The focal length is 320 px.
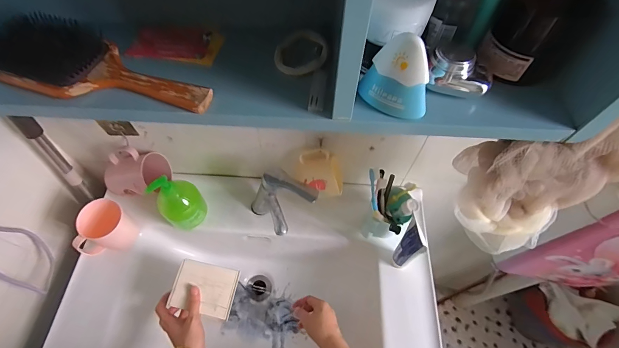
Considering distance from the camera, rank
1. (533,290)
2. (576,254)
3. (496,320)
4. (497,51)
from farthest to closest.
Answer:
(496,320) > (533,290) > (576,254) > (497,51)

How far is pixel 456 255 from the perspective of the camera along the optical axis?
1.068 meters

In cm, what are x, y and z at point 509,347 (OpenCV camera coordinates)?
(78.0, 68.4, 130.6)

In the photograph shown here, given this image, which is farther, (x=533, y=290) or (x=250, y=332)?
(x=533, y=290)

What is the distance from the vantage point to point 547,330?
1.198 m

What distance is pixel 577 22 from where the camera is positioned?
0.290 meters

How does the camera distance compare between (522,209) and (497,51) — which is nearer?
(497,51)

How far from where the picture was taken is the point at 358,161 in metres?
0.645

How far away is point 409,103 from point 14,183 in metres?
0.704

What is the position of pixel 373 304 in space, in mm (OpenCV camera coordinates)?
(122, 255, 629)

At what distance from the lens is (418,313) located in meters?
0.599

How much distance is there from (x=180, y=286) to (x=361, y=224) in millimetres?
374

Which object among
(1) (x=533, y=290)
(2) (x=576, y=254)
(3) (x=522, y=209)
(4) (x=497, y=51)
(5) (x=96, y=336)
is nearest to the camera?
(4) (x=497, y=51)

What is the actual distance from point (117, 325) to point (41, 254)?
0.752 feet

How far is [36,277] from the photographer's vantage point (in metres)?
0.585

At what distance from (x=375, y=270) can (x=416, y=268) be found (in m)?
0.077

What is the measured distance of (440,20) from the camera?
1.012 feet

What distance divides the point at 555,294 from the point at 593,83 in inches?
45.92

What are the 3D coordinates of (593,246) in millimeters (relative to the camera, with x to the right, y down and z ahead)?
(540, 137, 644)

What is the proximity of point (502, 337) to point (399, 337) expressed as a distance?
1019 millimetres

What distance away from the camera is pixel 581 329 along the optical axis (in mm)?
1100

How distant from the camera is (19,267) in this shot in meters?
0.552
